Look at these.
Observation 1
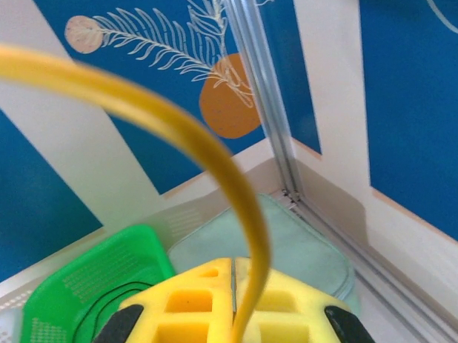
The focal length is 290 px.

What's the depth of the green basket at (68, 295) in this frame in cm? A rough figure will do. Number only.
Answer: 57
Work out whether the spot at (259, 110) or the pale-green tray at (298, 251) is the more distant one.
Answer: spot at (259, 110)
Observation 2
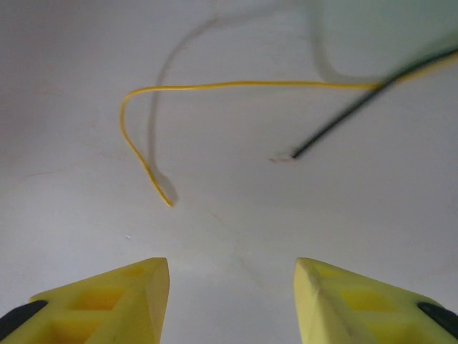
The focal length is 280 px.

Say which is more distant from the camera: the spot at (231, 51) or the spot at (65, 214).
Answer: spot at (65, 214)
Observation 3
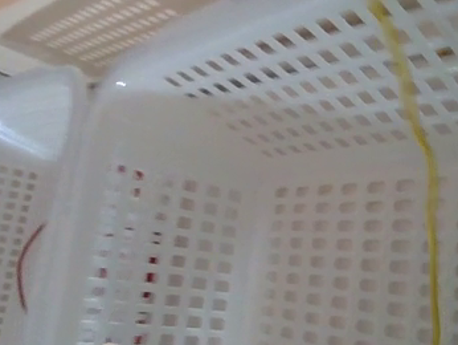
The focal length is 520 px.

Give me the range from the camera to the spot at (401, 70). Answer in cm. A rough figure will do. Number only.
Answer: 19
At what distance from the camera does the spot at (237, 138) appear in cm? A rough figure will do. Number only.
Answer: 28
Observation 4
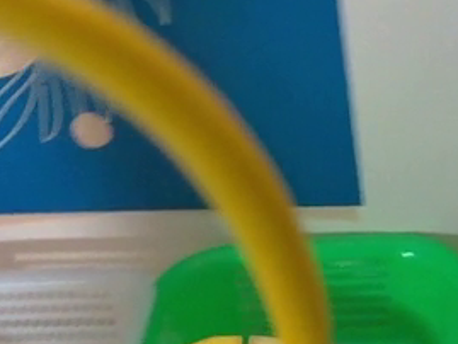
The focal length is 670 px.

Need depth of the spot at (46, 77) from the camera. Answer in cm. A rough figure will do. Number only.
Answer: 56
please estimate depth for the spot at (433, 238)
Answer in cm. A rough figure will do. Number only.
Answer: 56
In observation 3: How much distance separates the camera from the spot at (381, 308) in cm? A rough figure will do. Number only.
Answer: 23
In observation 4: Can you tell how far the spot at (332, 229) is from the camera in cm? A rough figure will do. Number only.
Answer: 59
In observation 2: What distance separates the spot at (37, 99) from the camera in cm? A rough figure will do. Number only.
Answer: 16
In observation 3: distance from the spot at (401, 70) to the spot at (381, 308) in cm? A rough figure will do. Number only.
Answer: 11
